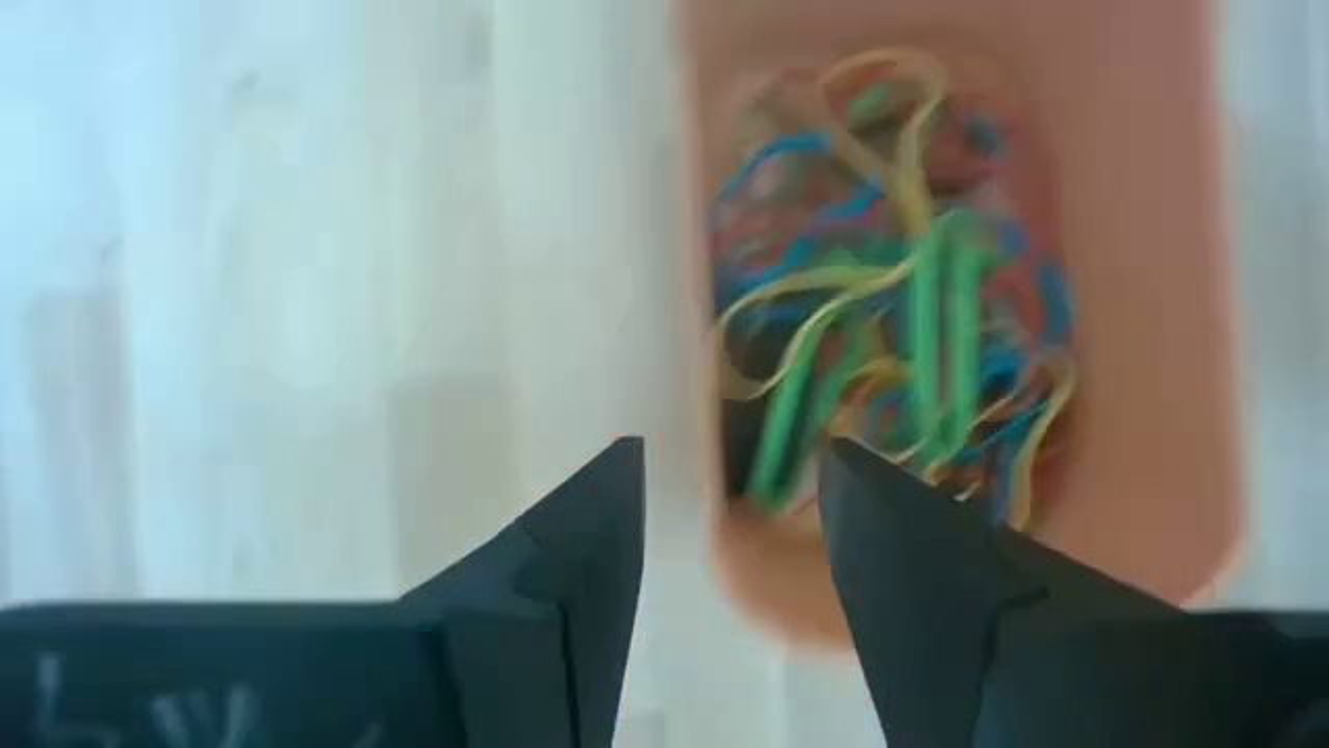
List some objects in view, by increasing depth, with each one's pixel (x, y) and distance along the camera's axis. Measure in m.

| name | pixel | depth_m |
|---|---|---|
| orange plastic bin | [1120, 96] | 0.196 |
| blue rubber band | [1001, 495] | 0.225 |
| green rubber band | [923, 312] | 0.225 |
| blue rubber band | [1006, 362] | 0.226 |
| blue rubber band | [885, 302] | 0.226 |
| blue rubber band | [800, 252] | 0.227 |
| green rubber band | [968, 262] | 0.228 |
| blue rubber band | [1051, 285] | 0.228 |
| green rubber band | [773, 478] | 0.232 |
| blue rubber band | [1014, 242] | 0.232 |
| blue rubber band | [985, 131] | 0.233 |
| green rubber band | [873, 100] | 0.238 |
| blue rubber band | [804, 142] | 0.240 |

